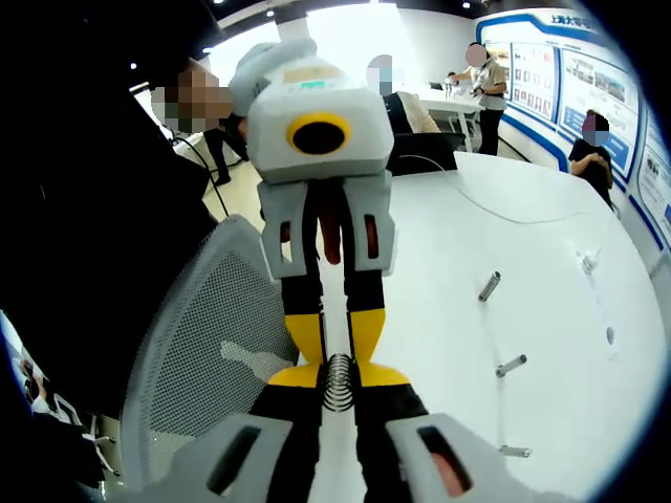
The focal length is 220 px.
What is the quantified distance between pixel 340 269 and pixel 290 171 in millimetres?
260

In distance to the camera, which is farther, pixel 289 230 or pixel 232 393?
pixel 232 393

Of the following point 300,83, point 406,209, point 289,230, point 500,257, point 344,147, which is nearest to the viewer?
point 300,83

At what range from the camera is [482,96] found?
134.7cm

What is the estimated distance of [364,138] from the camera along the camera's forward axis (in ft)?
0.28

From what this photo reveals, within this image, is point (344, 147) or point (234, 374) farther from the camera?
point (234, 374)

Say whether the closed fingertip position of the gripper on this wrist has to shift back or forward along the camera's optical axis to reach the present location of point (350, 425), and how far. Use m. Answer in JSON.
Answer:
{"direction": "forward", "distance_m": 0.078}

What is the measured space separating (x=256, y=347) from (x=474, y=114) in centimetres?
242.6

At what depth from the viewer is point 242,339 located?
253 mm

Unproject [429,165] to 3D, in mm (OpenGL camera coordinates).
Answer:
(245, 259, -528)

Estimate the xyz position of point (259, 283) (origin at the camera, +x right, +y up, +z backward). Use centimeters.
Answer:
(-11.0, -3.2, -28.9)

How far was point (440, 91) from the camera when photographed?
6.506 ft

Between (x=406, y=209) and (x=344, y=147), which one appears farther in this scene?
(x=406, y=209)

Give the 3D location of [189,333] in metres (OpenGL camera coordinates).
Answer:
(-0.168, -0.083, -0.195)

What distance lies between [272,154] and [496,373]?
329 mm

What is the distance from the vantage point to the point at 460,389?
20.7 centimetres

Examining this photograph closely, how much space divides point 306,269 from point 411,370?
203 mm

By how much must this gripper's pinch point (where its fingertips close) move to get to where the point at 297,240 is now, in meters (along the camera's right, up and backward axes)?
(-0.029, 0.073, -0.002)

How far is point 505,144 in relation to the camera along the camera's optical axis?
234.9cm

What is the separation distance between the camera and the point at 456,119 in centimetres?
158.8

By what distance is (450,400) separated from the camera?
0.20 meters

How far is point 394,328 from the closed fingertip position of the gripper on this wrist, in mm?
172

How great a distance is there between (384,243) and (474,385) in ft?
0.76

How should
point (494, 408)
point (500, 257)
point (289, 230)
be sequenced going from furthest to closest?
point (500, 257)
point (494, 408)
point (289, 230)

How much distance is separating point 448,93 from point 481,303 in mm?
2726

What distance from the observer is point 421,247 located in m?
0.36

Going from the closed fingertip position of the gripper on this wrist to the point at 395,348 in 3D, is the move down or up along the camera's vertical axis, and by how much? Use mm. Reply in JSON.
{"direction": "down", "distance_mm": 52}
